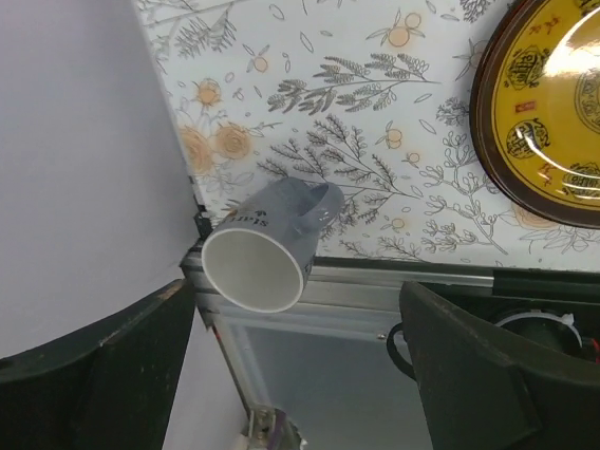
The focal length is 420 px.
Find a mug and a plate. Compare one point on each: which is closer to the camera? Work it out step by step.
Mug: at (258, 255), depth: about 27.4 cm
Plate: at (558, 101), depth: about 22.0 cm
Comparison: 22.0 < 27.4
Closer: plate
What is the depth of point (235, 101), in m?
0.293
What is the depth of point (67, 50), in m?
0.265
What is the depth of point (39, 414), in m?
0.061
